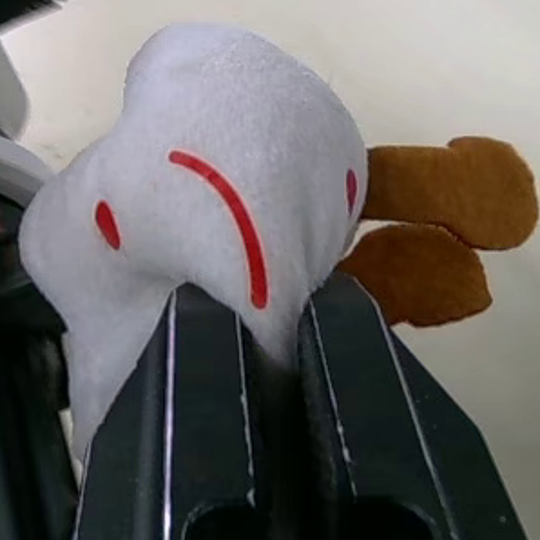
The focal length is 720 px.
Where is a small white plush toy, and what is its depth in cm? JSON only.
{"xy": [223, 183], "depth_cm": 8.4}
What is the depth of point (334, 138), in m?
0.10
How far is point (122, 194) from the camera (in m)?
0.10
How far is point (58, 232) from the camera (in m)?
0.12
